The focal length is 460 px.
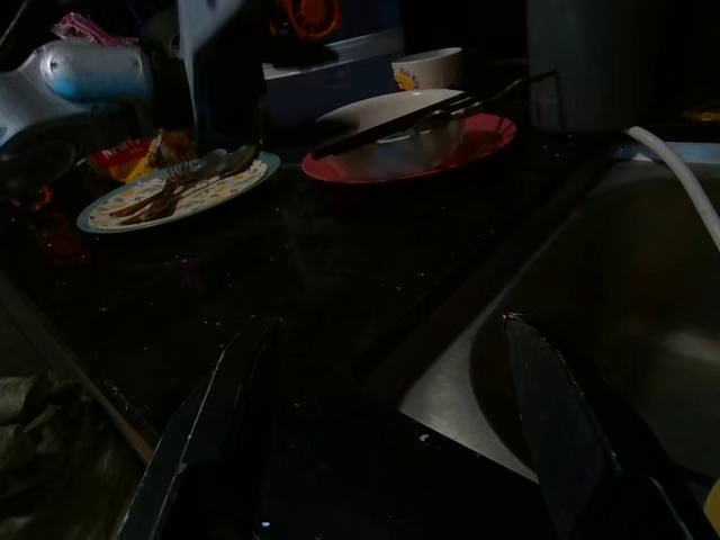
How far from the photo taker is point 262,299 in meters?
0.300

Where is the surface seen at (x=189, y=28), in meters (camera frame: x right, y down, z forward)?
(-0.095, -0.136, 0.265)

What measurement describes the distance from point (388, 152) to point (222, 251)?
0.523 ft

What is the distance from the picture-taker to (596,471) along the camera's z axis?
70mm

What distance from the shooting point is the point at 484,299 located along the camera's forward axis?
0.270m

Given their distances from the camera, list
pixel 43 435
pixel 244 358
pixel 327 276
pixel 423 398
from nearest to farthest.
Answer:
pixel 244 358, pixel 423 398, pixel 327 276, pixel 43 435

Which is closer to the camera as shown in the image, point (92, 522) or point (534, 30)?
point (534, 30)

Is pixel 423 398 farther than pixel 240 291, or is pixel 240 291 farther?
pixel 240 291

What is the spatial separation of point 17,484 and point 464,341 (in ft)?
3.316

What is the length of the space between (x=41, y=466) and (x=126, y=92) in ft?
3.127

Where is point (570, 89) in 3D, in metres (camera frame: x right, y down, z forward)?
(0.182, -0.145, 0.376)

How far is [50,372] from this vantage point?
3.301 ft

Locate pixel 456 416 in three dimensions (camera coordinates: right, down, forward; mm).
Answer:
(45, 68, 199)

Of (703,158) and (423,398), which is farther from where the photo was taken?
(703,158)

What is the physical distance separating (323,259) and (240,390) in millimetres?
254

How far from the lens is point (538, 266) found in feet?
0.985

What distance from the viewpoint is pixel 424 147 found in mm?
357

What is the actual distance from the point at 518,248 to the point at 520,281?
1.12 inches

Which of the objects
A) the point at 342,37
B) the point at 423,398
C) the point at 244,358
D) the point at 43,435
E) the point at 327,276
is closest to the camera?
the point at 244,358

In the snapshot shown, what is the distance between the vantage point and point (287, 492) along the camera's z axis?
170 mm

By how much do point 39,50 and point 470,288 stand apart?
0.287 m

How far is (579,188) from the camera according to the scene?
35.7cm

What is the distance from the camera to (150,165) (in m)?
0.630
